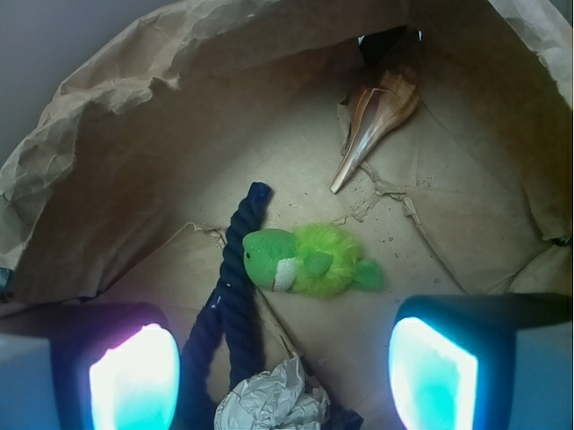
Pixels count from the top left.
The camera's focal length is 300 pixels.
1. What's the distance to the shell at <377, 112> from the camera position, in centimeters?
17.3 cm
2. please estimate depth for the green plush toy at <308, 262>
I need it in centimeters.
15.2 cm
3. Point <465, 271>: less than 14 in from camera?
Yes
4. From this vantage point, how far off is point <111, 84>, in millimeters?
103 mm
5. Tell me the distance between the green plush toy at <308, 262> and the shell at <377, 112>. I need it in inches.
3.8 in
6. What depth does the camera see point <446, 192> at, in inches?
7.1 in
